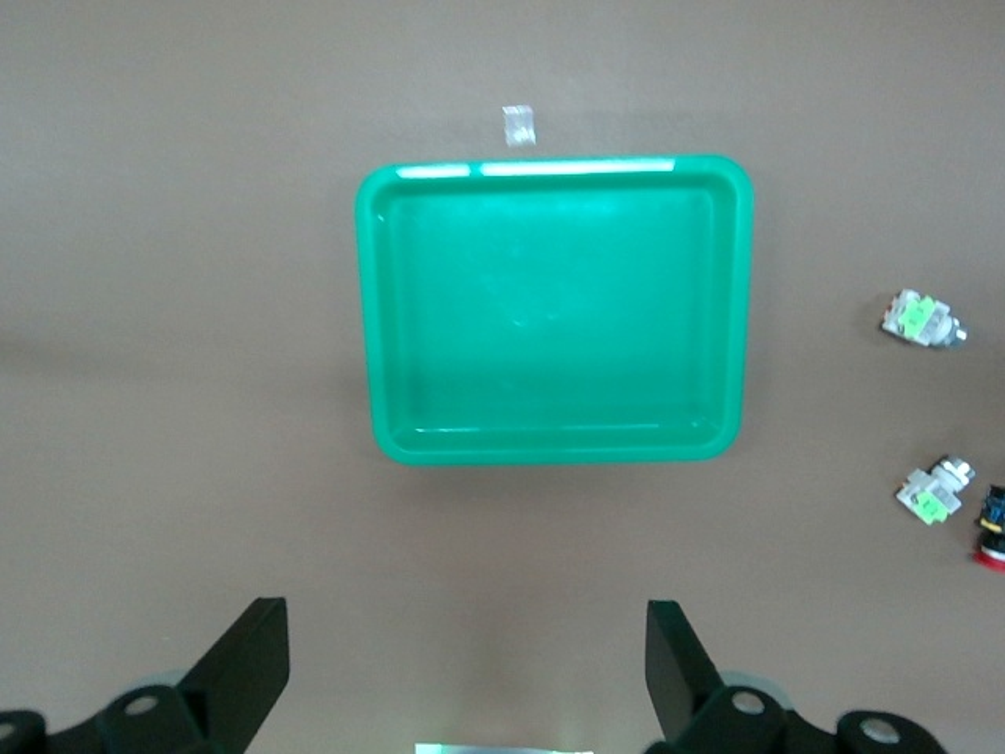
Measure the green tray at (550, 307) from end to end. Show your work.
Physical size ≈ 33.7 cm
Opposite edges: (362, 317), (748, 306)
Size in the image = √((748 - 362)² + (317 - 306)²) = 386 px
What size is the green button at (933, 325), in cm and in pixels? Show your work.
Physical size ≈ 7.7 cm
Opposite edges: (888, 306), (965, 339)
Size in the image = √((965 - 888)² + (339 - 306)²) = 84 px
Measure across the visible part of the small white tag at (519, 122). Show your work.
Physical size ≈ 3.3 cm
Opposite edges: (518, 106), (521, 146)
Size in the image = √((521 - 518)² + (146 - 106)²) = 40 px
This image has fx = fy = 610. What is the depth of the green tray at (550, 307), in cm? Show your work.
Depth = focal length · physical size / size in the image = 610 · 33.7 / 386 = 53.3 cm
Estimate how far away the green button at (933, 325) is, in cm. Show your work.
Depth = focal length · physical size / size in the image = 610 · 7.7 / 84 = 55.9 cm
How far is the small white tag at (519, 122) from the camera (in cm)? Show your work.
Depth = focal length · physical size / size in the image = 610 · 3.3 / 40 = 50.3 cm
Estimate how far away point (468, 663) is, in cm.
66.0
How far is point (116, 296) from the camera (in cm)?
56.5
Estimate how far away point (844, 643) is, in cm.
64.1
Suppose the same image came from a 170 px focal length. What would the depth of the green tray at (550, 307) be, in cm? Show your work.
Depth = focal length · physical size / size in the image = 170 · 33.7 / 386 = 14.8 cm
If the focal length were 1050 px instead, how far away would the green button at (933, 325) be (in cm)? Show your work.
Depth = focal length · physical size / size in the image = 1050 · 7.7 / 84 = 96.2 cm
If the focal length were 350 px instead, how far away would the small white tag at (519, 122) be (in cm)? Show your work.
Depth = focal length · physical size / size in the image = 350 · 3.3 / 40 = 28.9 cm
